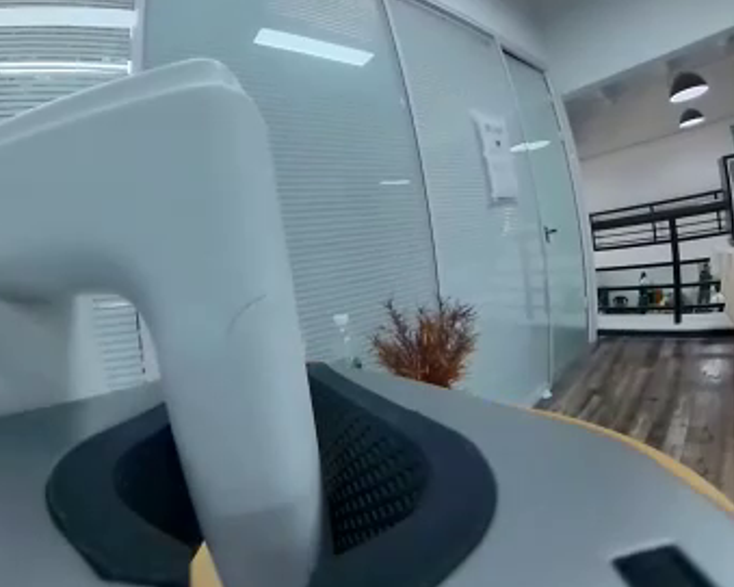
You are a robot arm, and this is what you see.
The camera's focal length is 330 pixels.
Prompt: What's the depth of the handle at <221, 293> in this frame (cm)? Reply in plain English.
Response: 6 cm, roughly.

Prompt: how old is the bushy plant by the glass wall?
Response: i can't tell its age from a photo.

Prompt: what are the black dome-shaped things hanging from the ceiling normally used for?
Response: they're lamps, normally used to light up the room.

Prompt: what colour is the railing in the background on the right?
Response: the railing is black.

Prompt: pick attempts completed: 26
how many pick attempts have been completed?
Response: 26 pick attempts have been completed.

